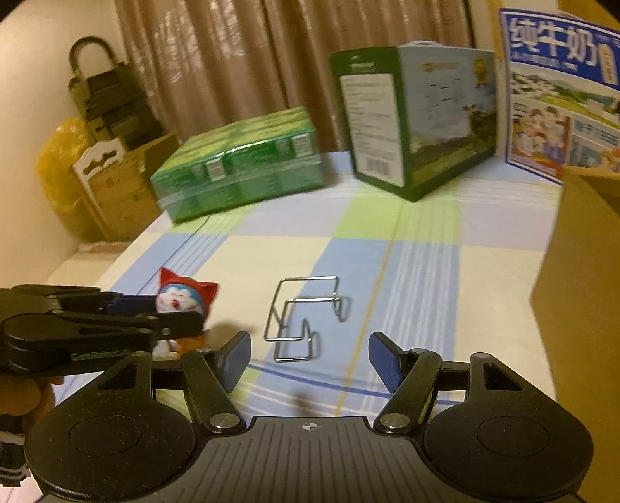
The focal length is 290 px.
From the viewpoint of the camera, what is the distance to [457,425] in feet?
0.17

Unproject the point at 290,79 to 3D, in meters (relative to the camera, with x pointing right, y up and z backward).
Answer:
(-0.082, 0.849, -1.107)

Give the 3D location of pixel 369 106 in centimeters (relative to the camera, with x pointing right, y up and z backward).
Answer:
(7.8, 20.5, -32.3)

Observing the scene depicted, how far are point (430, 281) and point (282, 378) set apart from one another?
158 millimetres

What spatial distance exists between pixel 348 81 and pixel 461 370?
37.3 centimetres

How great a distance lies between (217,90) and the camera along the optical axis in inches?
51.32

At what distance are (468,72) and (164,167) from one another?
499 millimetres

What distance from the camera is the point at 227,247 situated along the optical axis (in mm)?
369

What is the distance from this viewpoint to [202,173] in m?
0.40

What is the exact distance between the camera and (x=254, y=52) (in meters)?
1.12

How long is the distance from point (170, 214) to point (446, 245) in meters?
0.41

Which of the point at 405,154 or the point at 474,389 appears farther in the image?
the point at 405,154

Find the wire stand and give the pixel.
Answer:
[305, 317]

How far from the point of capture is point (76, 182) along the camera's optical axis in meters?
1.01

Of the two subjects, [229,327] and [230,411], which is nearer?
[230,411]

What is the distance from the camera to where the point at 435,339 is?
20.8cm

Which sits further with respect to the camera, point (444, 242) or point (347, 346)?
point (444, 242)

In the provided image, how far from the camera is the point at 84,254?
118.0cm
